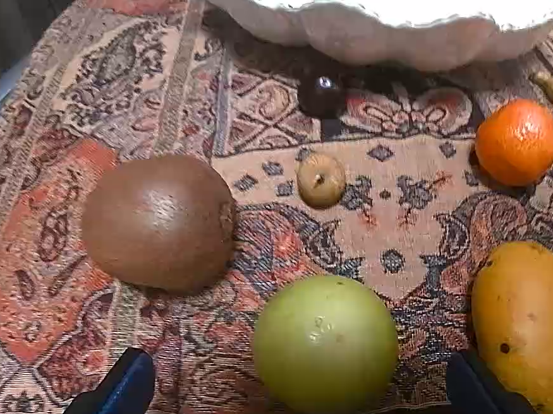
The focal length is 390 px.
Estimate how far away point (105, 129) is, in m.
0.204
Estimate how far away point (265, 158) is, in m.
0.191
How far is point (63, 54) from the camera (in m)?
0.251
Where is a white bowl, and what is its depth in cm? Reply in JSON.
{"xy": [431, 35], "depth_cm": 15.8}
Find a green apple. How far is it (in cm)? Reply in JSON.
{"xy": [324, 345], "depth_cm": 10.9}
